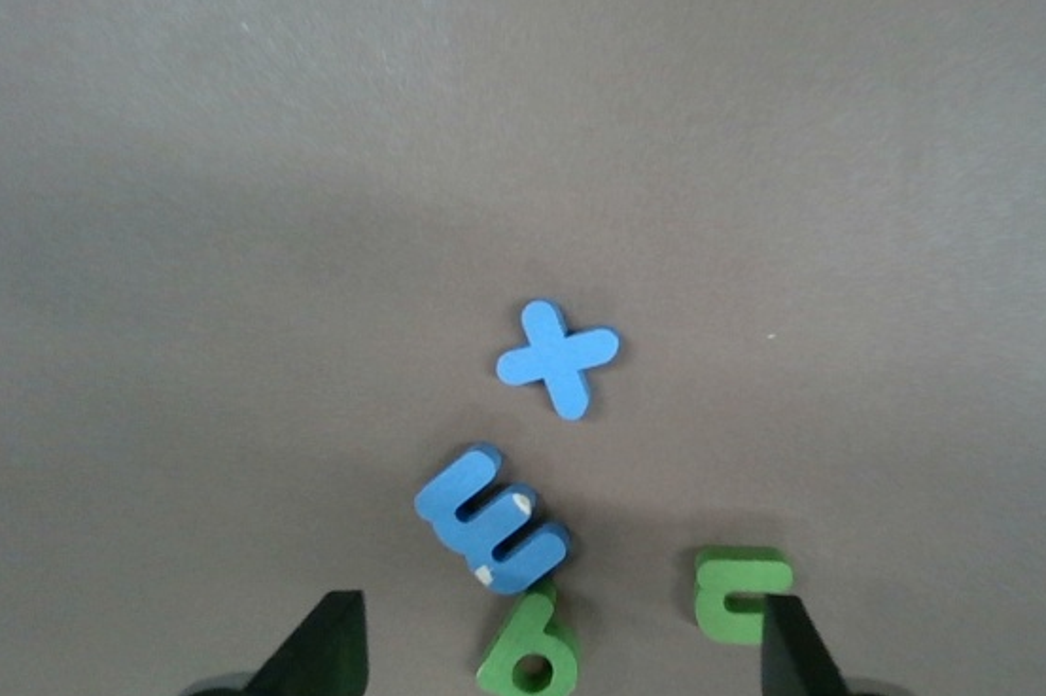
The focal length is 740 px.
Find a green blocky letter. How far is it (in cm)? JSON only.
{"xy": [530, 666], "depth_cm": 19.9}
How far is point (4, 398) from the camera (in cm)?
19.1
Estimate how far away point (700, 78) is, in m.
0.17
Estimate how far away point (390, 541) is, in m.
0.19
